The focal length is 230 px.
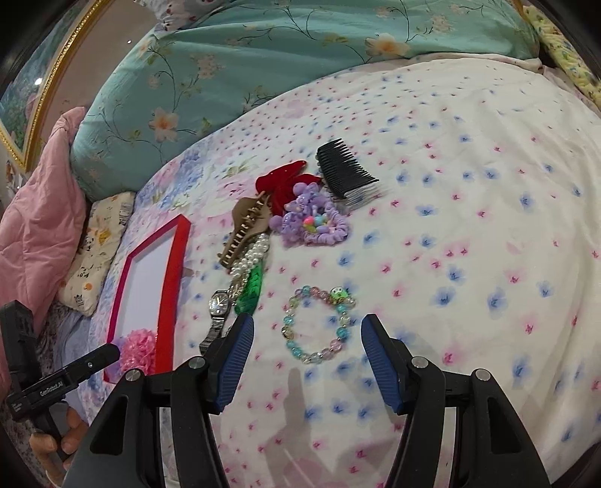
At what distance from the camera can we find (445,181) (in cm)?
17.3

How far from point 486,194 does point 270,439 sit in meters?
0.26

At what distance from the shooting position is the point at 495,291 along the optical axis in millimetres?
109

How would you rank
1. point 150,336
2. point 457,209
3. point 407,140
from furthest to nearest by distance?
point 150,336 → point 407,140 → point 457,209

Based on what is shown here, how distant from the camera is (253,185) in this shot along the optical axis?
1.202 feet

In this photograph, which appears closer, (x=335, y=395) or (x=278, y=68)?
(x=335, y=395)

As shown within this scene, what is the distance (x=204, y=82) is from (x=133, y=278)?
47.0cm

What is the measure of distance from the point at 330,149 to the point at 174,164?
1.492ft

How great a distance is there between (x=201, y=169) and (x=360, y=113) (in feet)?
1.23

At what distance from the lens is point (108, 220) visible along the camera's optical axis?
566mm

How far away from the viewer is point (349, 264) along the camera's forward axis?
182 millimetres

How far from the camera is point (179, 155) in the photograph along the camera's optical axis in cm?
50.4

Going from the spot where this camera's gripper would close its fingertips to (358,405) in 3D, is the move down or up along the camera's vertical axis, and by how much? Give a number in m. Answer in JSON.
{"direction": "down", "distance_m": 0.058}

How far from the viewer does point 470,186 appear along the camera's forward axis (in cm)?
15.6

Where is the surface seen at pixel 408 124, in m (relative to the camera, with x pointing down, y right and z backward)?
(-0.168, 0.131, -0.238)

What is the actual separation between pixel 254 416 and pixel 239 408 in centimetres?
2.2

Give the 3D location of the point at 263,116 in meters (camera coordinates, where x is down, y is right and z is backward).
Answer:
(-0.309, -0.092, -0.438)

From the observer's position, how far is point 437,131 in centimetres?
20.7

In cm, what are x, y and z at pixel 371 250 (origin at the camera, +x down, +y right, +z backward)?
(-0.5, 5.2, -17.8)

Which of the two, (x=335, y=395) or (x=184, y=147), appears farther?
(x=184, y=147)

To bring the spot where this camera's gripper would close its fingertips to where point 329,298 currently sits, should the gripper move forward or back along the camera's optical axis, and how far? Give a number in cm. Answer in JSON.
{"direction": "forward", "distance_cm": 4.9}

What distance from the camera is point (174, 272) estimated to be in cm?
30.3

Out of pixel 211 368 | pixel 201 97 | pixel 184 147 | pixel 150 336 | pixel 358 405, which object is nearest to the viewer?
pixel 211 368

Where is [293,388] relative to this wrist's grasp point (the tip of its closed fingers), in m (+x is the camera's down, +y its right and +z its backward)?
(0.063, -0.010, -0.024)

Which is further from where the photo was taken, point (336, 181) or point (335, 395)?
point (336, 181)

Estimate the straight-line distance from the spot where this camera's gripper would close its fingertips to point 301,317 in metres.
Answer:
0.06

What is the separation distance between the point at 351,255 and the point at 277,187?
16.2cm
